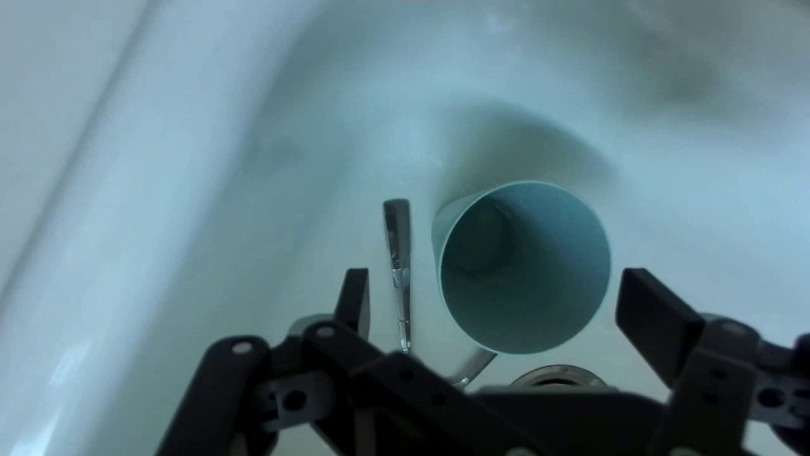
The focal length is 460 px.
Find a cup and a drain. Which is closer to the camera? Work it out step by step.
Cup: pixel (521, 249), depth: about 31.8 cm
Drain: pixel (560, 375), depth: about 37.7 cm
Depths: 31.8 < 37.7
Closer to the camera: cup
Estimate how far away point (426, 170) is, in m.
0.332
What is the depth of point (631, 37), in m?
0.316
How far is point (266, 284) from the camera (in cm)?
33.4
